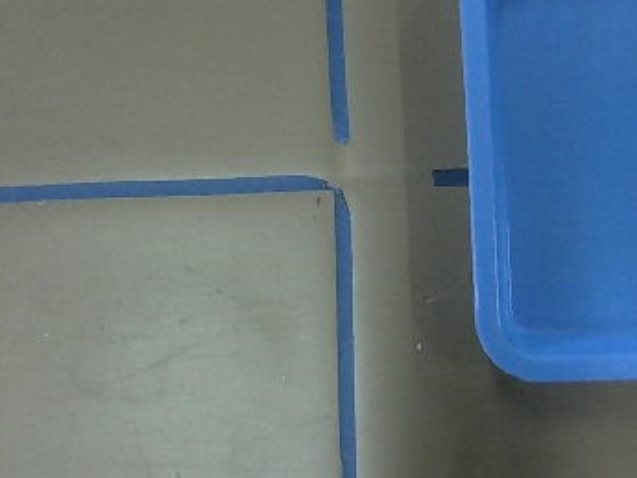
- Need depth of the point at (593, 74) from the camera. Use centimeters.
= 51.0
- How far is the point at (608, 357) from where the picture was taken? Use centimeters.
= 48.9
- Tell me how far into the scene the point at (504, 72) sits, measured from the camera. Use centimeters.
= 51.3
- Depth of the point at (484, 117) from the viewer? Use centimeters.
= 48.6
